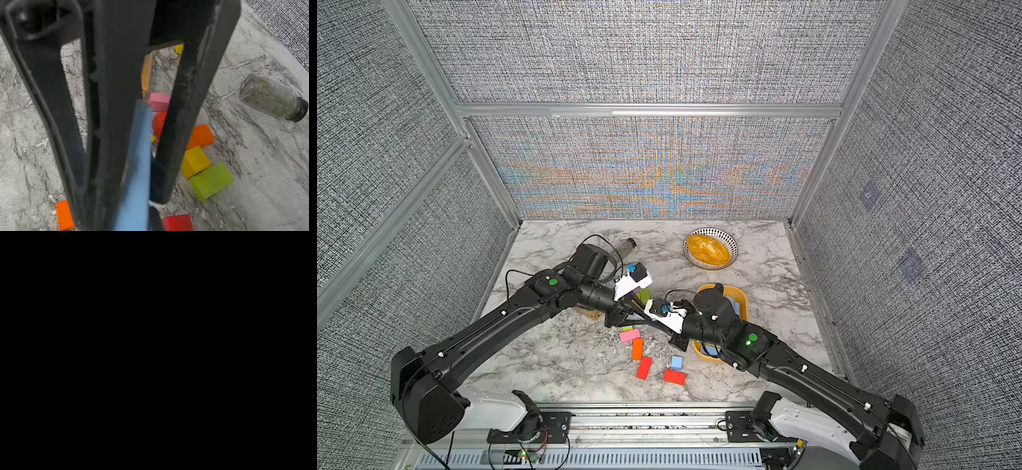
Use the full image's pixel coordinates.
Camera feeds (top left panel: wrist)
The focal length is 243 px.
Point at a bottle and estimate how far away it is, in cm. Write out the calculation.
Position in the image: (273, 98)
Edge pixels: (267, 114), (279, 84)
Apparent span = sqrt((279 - 267)^2 + (114 - 84)^2) = 32 px
True span ≈ 5.7 cm
Depth = focal length * true span / apparent span = 243 * 5.7 / 32 = 43.3 cm
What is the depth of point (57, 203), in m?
0.288
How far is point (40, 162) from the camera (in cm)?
32.8
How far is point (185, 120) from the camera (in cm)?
8.8
